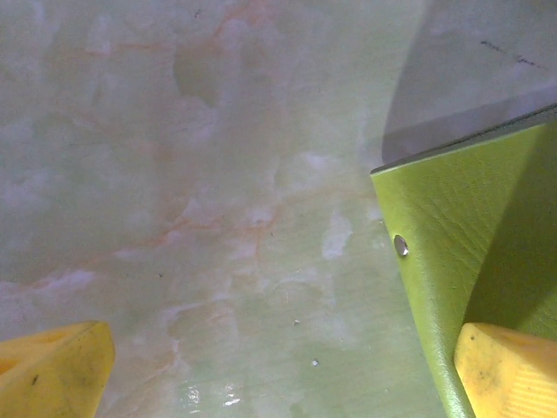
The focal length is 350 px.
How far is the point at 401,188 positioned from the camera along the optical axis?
0.092 m

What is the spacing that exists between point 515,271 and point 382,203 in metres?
0.038

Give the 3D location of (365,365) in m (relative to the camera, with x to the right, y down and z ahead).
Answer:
(0.027, 0.048, 0.106)

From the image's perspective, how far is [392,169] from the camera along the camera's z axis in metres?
0.093

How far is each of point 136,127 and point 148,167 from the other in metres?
0.013

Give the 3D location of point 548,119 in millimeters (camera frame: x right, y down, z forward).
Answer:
(73, -24, 92)

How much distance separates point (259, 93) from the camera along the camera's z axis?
0.347ft

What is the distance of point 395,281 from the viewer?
106 mm

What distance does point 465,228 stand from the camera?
0.090 metres

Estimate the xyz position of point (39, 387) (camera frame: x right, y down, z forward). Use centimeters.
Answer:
(-4.4, 3.3, 6.4)

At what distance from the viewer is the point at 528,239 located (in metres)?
0.089

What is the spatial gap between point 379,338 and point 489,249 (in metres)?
0.041

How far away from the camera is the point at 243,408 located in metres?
0.106

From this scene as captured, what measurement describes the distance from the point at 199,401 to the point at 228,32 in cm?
11.4

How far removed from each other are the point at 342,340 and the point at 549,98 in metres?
0.099

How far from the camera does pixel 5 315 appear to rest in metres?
0.105

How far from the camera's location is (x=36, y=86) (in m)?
0.105

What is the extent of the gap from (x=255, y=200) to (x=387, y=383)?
0.070 meters
